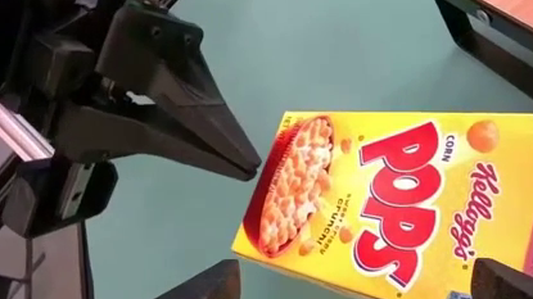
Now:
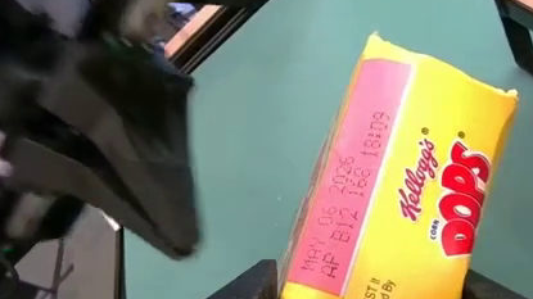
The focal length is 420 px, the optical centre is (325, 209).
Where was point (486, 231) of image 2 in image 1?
hidden
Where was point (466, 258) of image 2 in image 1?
moved
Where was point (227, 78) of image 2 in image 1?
hidden
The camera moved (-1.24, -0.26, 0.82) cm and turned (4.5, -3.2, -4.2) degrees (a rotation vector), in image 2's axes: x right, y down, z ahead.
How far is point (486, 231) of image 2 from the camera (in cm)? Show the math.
Same point in image 1: hidden, so can't triangulate
Depth by eye ≈ 18.2 cm
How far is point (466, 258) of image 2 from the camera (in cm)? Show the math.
Same point in image 1: it moved, so can't triangulate
Depth by eye ≈ 8.8 cm
